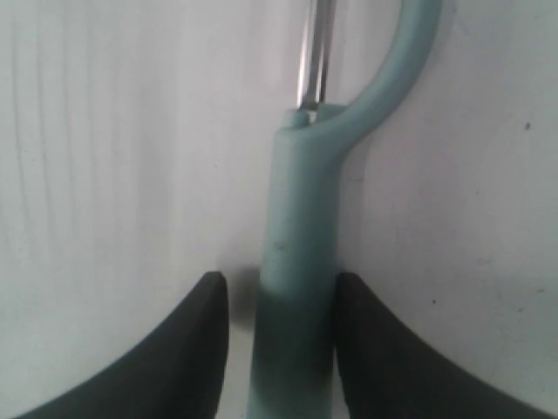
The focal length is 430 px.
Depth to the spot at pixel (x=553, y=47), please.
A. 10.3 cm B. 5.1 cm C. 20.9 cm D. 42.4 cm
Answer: A
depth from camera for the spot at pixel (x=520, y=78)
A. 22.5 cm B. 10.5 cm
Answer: B
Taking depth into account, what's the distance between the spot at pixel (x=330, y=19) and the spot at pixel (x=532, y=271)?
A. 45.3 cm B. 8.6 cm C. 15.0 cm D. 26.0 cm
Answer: B
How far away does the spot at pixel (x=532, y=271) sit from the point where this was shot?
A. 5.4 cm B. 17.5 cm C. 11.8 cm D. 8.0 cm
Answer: C
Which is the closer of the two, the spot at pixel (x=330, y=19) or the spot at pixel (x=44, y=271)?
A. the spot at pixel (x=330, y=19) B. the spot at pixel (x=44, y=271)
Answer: A
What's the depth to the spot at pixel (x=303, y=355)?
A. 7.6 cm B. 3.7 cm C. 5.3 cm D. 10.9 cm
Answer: D
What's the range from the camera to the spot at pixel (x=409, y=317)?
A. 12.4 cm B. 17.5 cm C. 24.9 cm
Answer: A
